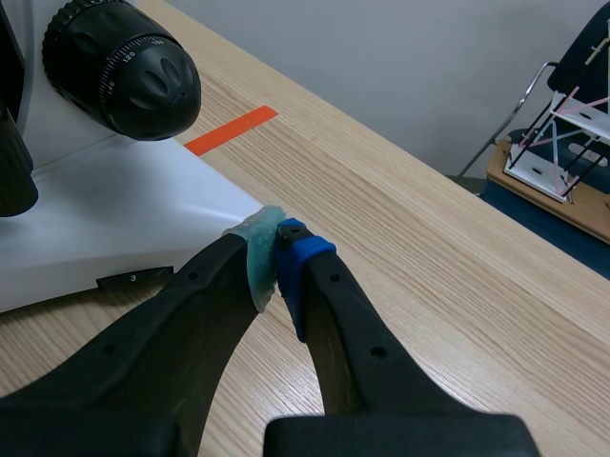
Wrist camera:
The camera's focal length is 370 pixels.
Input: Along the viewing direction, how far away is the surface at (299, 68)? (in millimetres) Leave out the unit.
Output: 1112
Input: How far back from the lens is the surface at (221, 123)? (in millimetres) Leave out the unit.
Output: 373
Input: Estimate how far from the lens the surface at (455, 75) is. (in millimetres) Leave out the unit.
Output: 1106
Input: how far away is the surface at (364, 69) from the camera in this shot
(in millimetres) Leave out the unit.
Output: 1156
